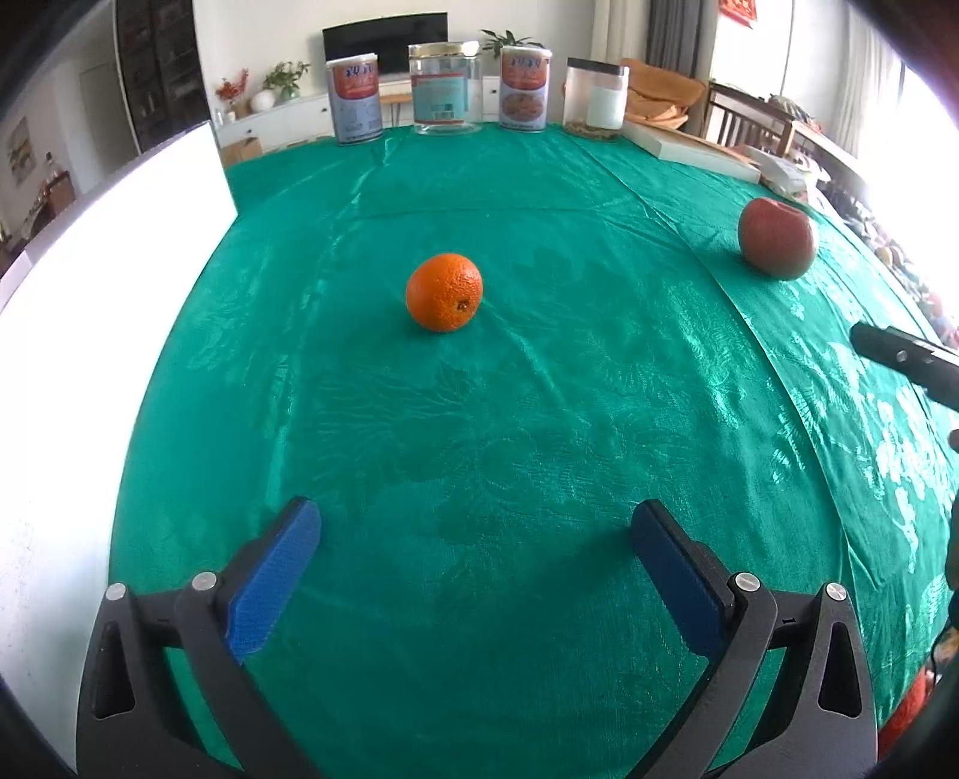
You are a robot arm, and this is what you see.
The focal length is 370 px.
Operator: Suppose the photo is turned upside down. Does the white-filled jar @ (597, 96) end up nearer the bottom than the orange @ (444, 292)?
Robot: Yes
Operator: Placing cropped thumbnails of the orange @ (444, 292) and the white-filled jar @ (597, 96) side by side in their original left-to-right order, which would be at the left end, the orange @ (444, 292) or the white-filled jar @ (597, 96)?
Robot: The orange
Operator: Looking from the camera, where would a wedge on the orange @ (444, 292) stop it from drifting sideways into the white-filled jar @ (597, 96), left or right?
Robot: Right
